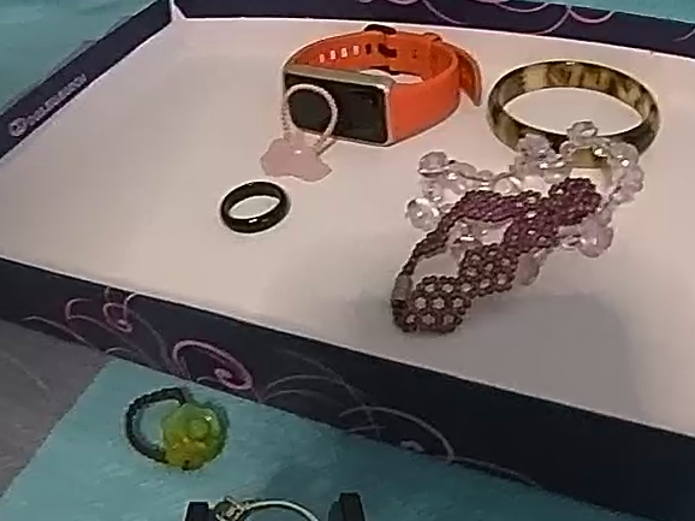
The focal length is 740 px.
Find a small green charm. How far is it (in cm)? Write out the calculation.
Location: (192, 431)
Edge pixels: (159, 462), (190, 396)
Size in the image = √((190 − 159)² + (462 − 396)²) = 73 px
Real size ≈ 1.8 cm
Depth = focal length × real size / size in the image = 740 × 1.8 / 73 = 18.2 cm
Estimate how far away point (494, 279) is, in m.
0.183
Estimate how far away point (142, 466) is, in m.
0.178
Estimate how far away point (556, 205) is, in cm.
19.0
